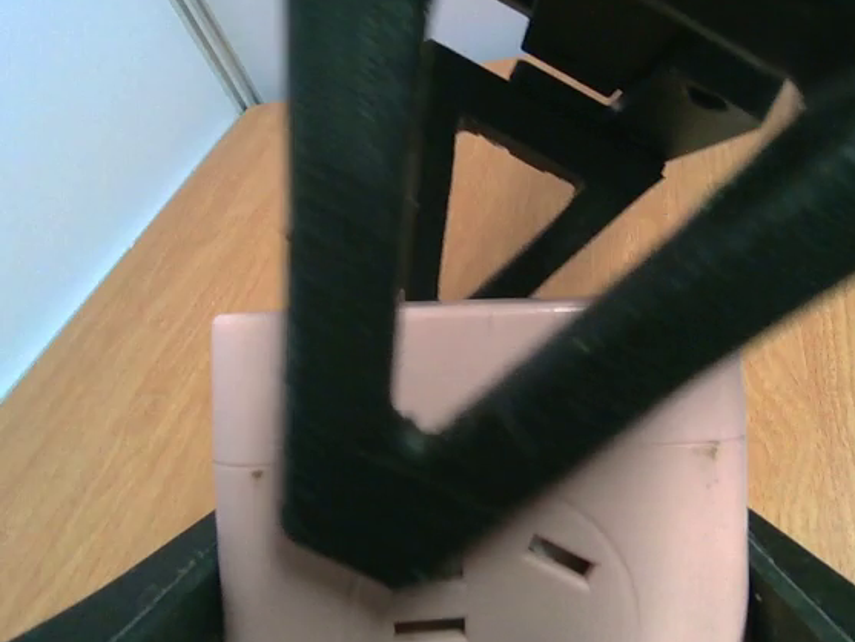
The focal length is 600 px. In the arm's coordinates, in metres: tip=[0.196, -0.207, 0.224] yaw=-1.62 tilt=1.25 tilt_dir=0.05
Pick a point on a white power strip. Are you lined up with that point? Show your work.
White power strip: at (616, 579)
Where the gripper would land, going straight down: (490, 520)
Offset right in the image: about 0.021 m
Offset up in the image: about -0.018 m
Image right, in the arm's axes = (cos(yaw), sin(yaw)) = (cos(-1.62), sin(-1.62)) = (-0.049, -0.999)
Image up, in the arm's axes = (-sin(yaw), cos(yaw)) = (0.999, -0.049)
Move = offset right * image right + offset up * image up = 0.021 * (-0.049, -0.999) + (-0.018) * (0.999, -0.049) = (-0.019, -0.020) m
New position = tip + move = (0.196, -0.207) + (-0.019, -0.020) = (0.177, -0.227) m
Distance to move = sqrt((-0.019)^2 + (-0.020)^2) = 0.028 m
Lined up (within 0.02 m)? 0.028 >= 0.02, so no
